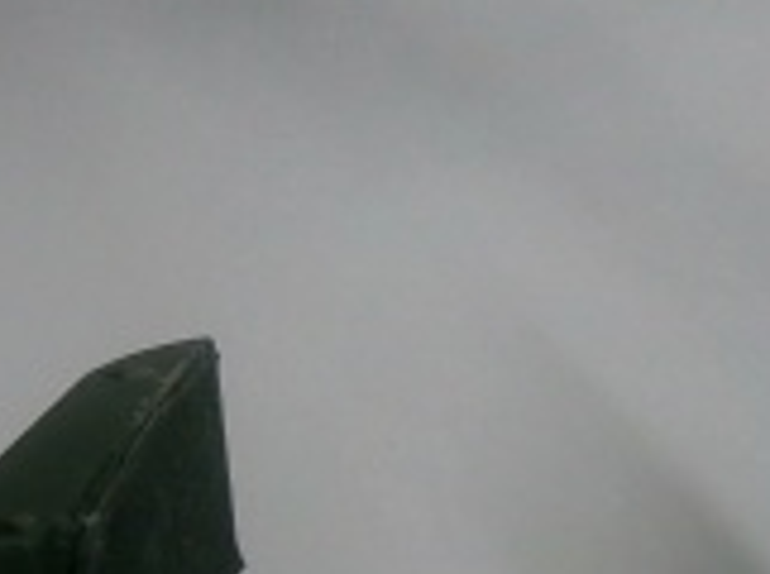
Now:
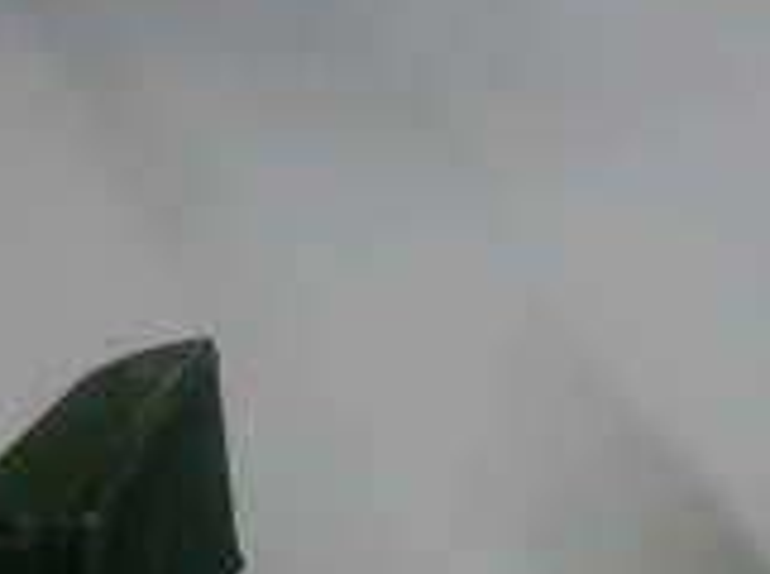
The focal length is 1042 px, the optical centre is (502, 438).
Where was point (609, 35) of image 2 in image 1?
[514, 30]
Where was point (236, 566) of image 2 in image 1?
on the gripper
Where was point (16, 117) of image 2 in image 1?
out of view
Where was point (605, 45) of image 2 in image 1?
[509, 39]
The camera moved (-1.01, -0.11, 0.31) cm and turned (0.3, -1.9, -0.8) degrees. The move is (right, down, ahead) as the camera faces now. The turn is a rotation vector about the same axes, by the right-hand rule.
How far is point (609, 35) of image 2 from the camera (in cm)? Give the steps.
Same point in image 1: (514, 30)
Lens distortion: small
With the camera's turn undone = (514, 30) rotated by (-0.3, 1.9, 0.8) degrees = (554, 36)
Shift in x = 554 - 609 = -55 px
Pixels from centre = 554 - 502 = 52 px
Depth = (focal length × move right - pixels from centre × move ahead) / shift = (1042 × (-1.01) - 52 × 0.31) / (-55) = (-1052.42 - 16.12) / (-55) = -1068.54 / (-55) = 19.4 cm
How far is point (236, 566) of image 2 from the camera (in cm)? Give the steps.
Same point in image 1: it moves with the camera, so can't triangulate
Depth by eye ≈ 10.8 cm
